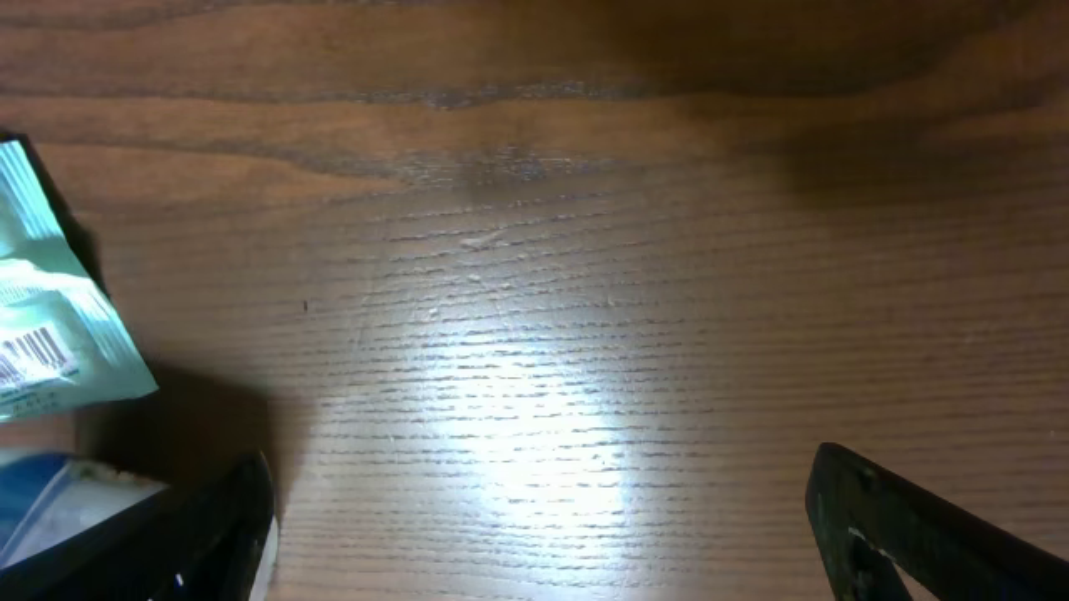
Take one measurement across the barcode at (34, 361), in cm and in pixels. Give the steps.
Actual size ≈ 1.6 cm
Edges: (29, 331), (38, 379)
Apparent size = √((38 − 29)² + (379 − 331)²) = 49 px
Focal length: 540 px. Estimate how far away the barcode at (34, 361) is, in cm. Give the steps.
Depth = focal length × actual size ÷ apparent size = 540 × 1.6 ÷ 49 = 17.6 cm
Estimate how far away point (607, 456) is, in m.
0.176
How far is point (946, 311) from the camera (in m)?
0.149
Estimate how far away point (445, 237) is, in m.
0.158
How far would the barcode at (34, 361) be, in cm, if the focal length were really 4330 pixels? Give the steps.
Depth = focal length × actual size ÷ apparent size = 4330 × 1.6 ÷ 49 = 141.4 cm
